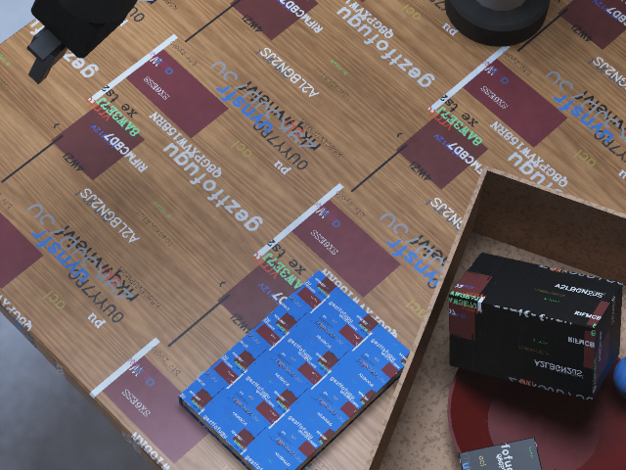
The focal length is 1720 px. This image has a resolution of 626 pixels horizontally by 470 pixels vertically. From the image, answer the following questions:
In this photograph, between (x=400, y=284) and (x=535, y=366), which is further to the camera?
(x=400, y=284)

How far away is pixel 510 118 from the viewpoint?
5.646ft

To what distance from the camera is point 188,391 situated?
5.084 feet

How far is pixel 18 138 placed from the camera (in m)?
1.691

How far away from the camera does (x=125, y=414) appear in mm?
1558

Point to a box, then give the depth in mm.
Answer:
[535, 325], 1471 mm

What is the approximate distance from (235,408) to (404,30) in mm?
459

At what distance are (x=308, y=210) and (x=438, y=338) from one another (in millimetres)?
182

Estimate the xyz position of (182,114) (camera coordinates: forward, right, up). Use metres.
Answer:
(1.711, -0.130, 0.120)

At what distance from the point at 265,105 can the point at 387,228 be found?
0.598ft

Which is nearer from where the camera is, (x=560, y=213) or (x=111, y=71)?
(x=560, y=213)

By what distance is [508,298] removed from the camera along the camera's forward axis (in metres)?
1.489

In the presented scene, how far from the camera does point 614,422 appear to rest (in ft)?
5.109

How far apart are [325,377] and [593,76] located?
44.1 centimetres

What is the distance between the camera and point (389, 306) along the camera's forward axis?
161.8 cm

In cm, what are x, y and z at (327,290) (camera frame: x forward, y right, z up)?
(160.2, 1.3, -5.1)

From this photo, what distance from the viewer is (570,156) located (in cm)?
170.3

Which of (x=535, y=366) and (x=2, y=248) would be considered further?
(x=2, y=248)
